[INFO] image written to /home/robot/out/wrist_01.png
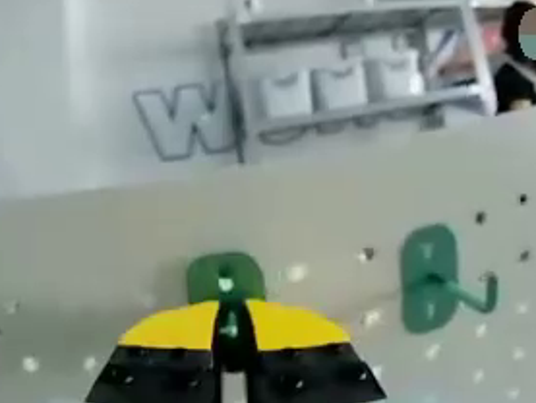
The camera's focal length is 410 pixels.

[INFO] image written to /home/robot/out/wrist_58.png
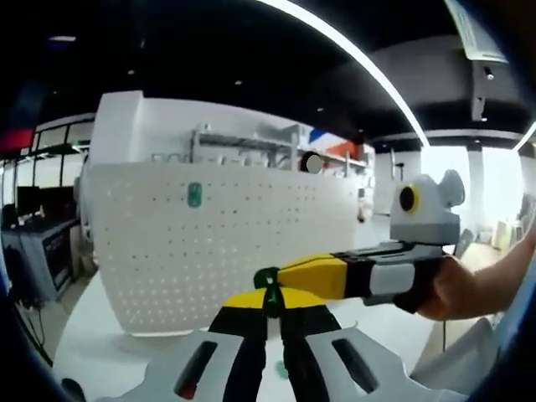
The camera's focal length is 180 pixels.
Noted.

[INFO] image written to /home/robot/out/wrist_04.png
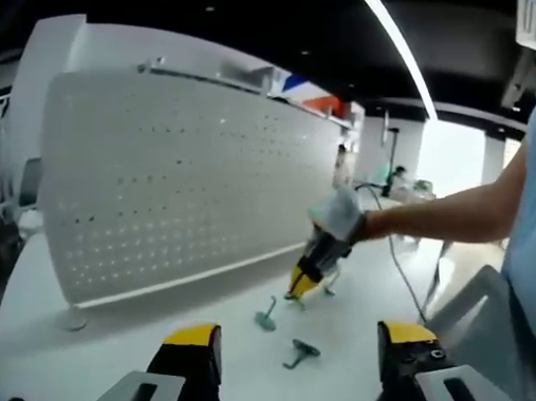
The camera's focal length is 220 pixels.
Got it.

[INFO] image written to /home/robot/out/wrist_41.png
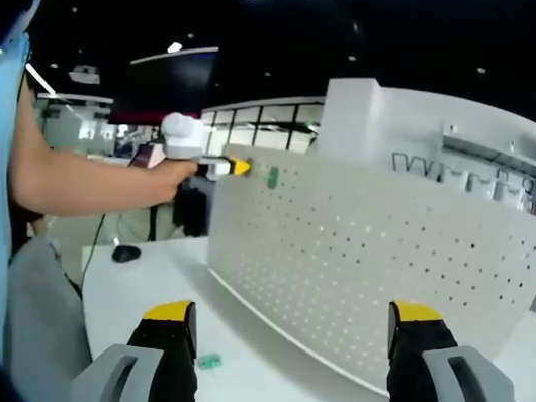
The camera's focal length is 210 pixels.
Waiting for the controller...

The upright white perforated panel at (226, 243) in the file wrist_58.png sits 33.8 cm from the camera.
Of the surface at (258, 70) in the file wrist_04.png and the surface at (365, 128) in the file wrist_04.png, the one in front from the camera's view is the surface at (258, 70) in the file wrist_04.png.
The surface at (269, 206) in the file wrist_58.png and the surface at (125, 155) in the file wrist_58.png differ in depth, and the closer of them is the surface at (269, 206) in the file wrist_58.png.
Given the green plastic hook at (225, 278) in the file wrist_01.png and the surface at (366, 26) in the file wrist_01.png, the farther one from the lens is the surface at (366, 26) in the file wrist_01.png.
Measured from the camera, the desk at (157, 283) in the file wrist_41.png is 47.6 cm away.
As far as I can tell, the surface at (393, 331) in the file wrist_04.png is 8.2 cm from the camera.
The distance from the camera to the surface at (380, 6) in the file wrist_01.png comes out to 212.0 cm.
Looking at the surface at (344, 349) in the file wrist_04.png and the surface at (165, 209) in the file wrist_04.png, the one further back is the surface at (165, 209) in the file wrist_04.png.
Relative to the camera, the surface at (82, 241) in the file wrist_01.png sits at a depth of 12.8 cm.
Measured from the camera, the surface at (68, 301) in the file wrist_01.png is 12.9 cm away.
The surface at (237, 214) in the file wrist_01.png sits 13.5 cm from the camera.
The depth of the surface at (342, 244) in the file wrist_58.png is 53.5 cm.
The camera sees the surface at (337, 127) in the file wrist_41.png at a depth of 269.6 cm.
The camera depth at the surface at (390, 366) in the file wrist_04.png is 6.3 cm.
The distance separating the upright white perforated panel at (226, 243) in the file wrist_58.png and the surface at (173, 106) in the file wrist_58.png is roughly 288.4 cm.
